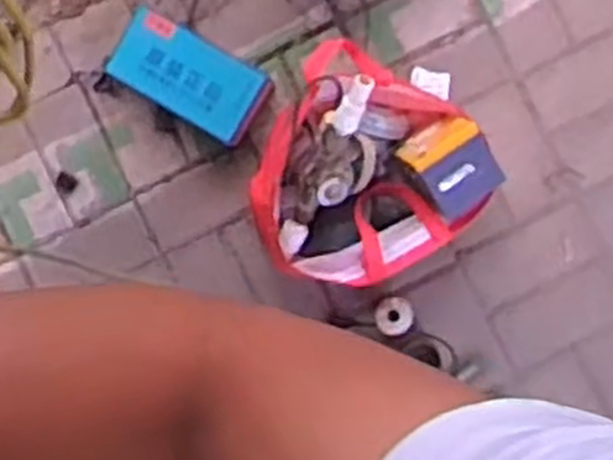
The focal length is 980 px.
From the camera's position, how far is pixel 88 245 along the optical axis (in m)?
1.481

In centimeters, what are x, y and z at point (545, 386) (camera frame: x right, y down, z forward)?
(35.0, 22.9, 144.7)

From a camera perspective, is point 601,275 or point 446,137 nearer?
point 446,137

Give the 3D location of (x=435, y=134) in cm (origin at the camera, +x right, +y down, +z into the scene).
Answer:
(17.6, -13.0, 134.1)

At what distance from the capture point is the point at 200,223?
146.3 centimetres

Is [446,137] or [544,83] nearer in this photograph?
[446,137]

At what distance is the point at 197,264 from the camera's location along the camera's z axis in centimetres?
147.5

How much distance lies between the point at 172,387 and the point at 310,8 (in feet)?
3.677

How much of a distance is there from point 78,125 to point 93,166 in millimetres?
65

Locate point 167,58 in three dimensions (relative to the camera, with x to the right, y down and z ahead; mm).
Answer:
(-200, -247, 1409)

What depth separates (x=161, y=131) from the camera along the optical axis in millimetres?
1460

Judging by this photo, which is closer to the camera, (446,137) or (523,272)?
(446,137)

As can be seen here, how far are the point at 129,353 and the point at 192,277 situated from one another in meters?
1.096

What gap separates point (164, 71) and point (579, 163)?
2.047 feet

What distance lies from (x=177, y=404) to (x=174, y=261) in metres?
1.088

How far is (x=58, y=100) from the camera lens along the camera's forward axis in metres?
1.464

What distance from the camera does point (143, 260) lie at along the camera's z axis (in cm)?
146.7

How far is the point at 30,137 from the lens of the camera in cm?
146.5

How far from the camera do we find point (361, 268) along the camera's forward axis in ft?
4.391

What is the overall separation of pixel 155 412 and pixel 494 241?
112.4 cm

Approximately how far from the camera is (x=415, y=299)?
1437 mm
